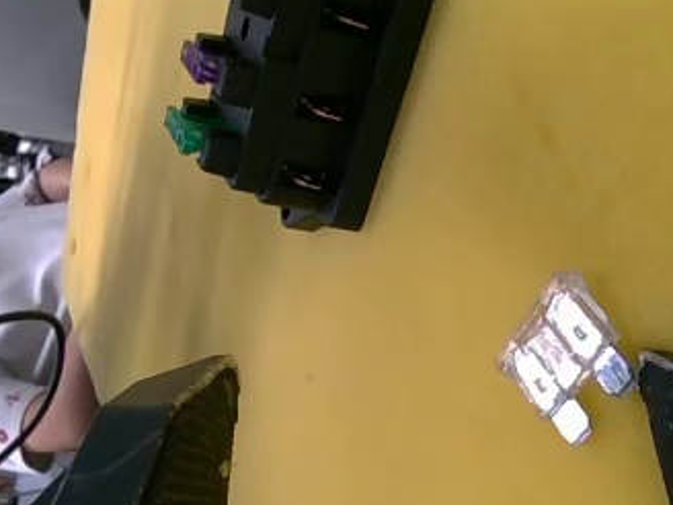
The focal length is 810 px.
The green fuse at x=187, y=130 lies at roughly 17cm from the camera.
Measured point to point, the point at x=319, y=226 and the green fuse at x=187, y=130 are 4cm apart.
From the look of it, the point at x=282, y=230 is 22cm from the camera.
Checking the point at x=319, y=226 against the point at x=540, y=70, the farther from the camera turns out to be the point at x=319, y=226.
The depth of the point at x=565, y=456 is 11cm.
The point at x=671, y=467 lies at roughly 9cm from the camera.
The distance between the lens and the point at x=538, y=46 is 13cm.
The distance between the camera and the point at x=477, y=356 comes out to 13cm.
